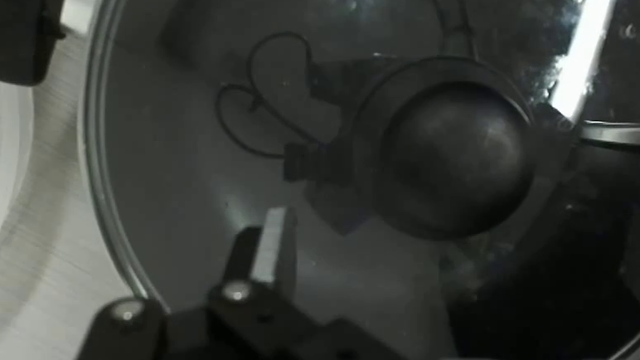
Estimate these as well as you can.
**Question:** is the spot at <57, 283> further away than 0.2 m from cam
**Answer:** Yep

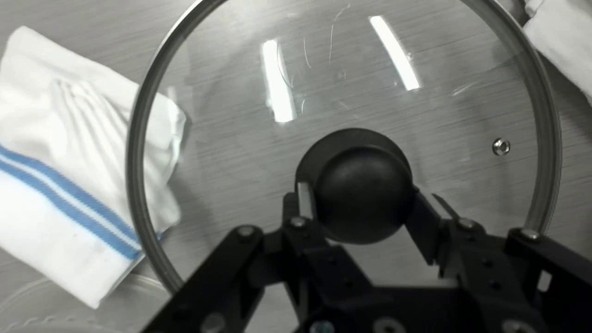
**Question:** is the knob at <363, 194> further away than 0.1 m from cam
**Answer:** Yep

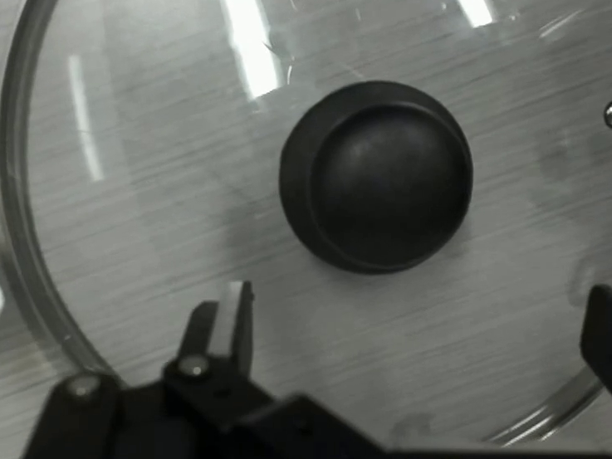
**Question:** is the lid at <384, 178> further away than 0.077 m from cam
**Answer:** Yep

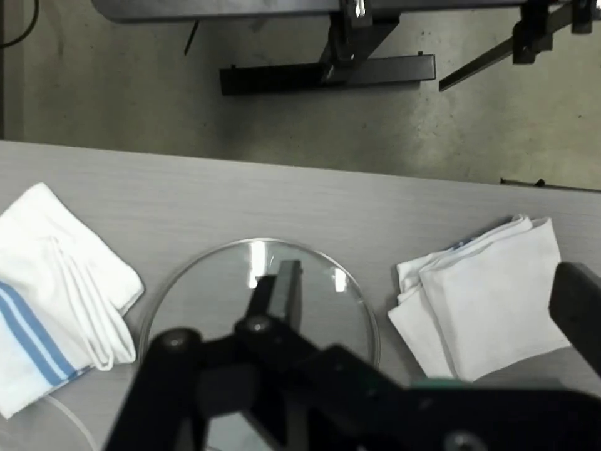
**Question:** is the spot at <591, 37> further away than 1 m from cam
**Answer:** Yep

